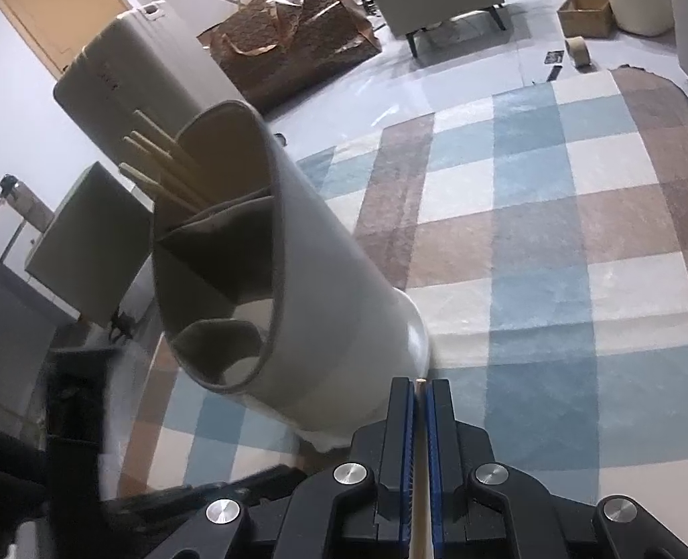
the point at 112,311 camera distance: 1287 mm
the point at 207,406 distance from lens: 353 mm
the point at 506,68 → the point at 190,49 length: 962 mm
depth excess of the point at 111,262 over the point at 630,207: 1025 mm
Euclidean the point at 624,45–the point at 112,311: 1830 mm
viewer distance to the point at 190,49: 1060 mm
the point at 506,68 z distance from camera: 1058 mm
